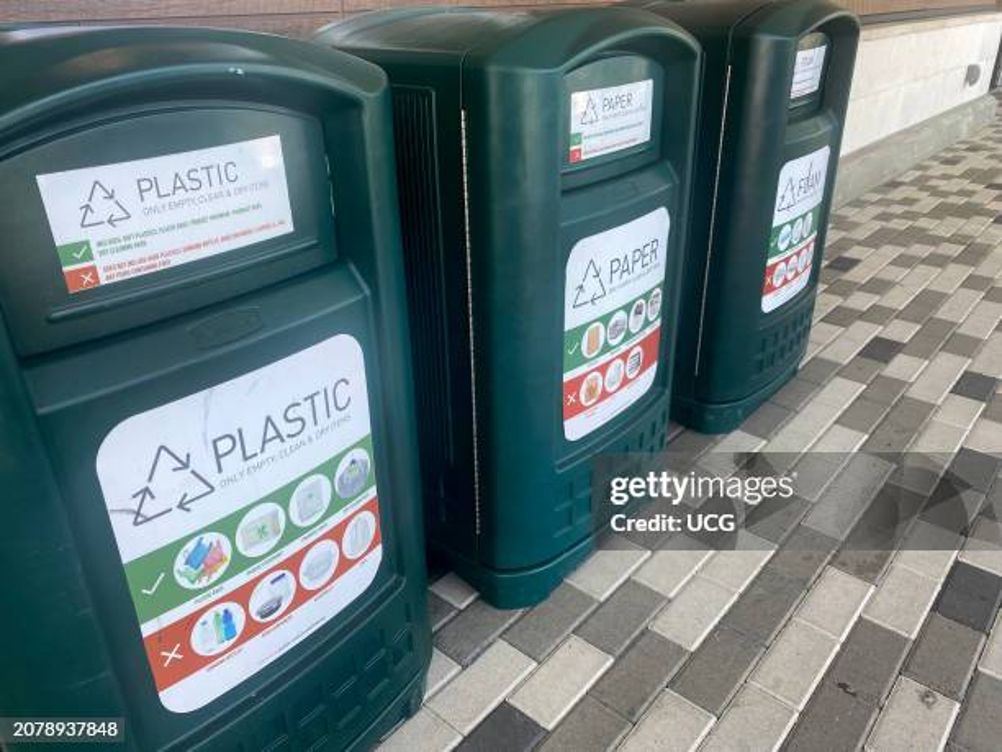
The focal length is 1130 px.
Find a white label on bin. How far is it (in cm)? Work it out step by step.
Pixel: (244, 518)
Opposite edges: (162, 702), (339, 335)
Apparent size = sqrt((339 - 162)**2 + (702 - 335)**2) = 407 px
Real size ~ 55.9 cm
Distance from the camera = focal length * real size / apparent size = 1130 * 55.9 / 407 = 155.2 cm
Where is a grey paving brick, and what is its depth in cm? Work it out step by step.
Pixel: (639, 675)
Opposite edges: (608, 706), (673, 643)
Apparent size = sqrt((673 - 608)**2 + (706 - 643)**2) = 91 px
Real size ~ 16.3 cm
Distance from the camera = focal length * real size / apparent size = 1130 * 16.3 / 91 = 202.4 cm
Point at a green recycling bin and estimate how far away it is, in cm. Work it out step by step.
Pixel: (534, 264)
Opposite edges: (529, 603), (539, 13)
Apparent size = sqrt((539 - 529)**2 + (603 - 13)**2) = 590 px
Real size ~ 102.7 cm
Distance from the camera = focal length * real size / apparent size = 1130 * 102.7 / 590 = 196.7 cm
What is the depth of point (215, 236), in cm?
143.8
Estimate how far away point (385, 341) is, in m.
1.654
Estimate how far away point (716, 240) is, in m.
2.564
